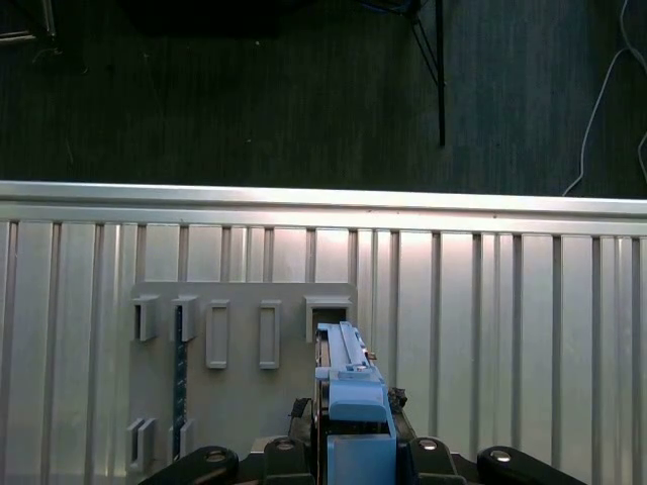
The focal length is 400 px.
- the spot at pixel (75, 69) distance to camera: 1186 mm
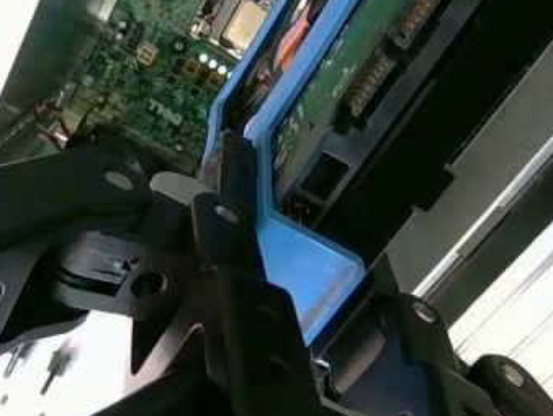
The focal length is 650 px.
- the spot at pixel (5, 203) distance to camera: 89 mm
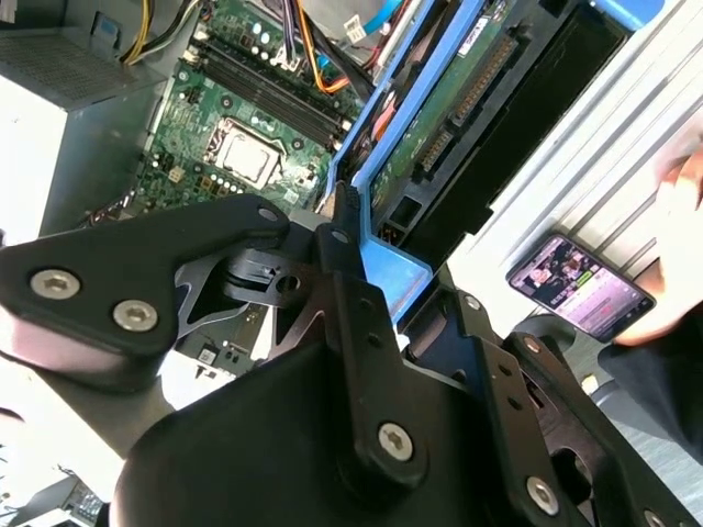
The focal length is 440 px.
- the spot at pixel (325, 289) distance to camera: 93 mm
